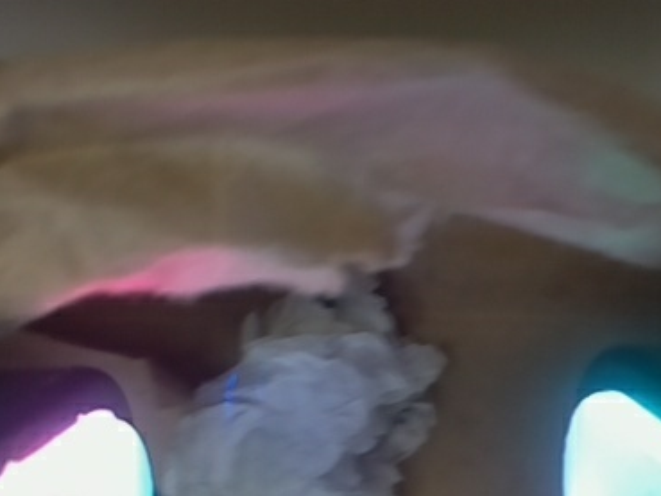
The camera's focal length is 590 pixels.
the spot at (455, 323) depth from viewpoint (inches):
5.7
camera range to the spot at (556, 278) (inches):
5.6
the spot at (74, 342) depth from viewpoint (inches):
5.5
